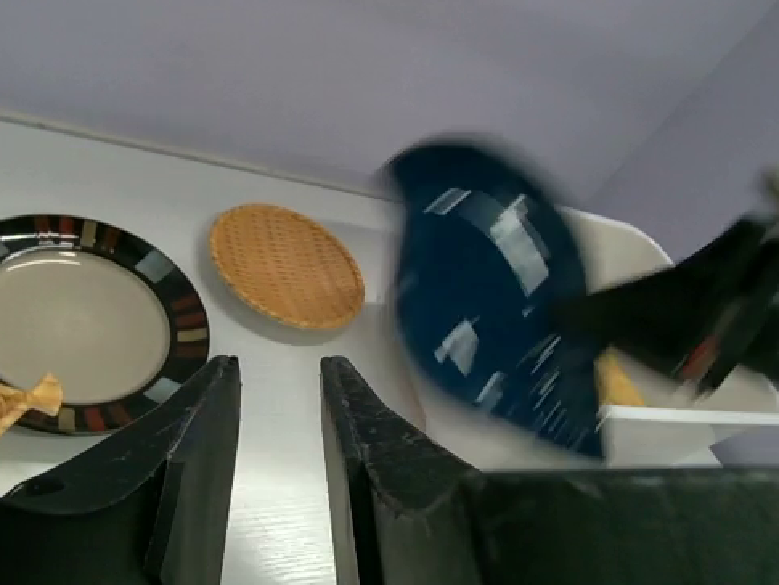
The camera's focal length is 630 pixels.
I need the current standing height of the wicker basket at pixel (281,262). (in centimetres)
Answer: It stands 1.9 centimetres high.
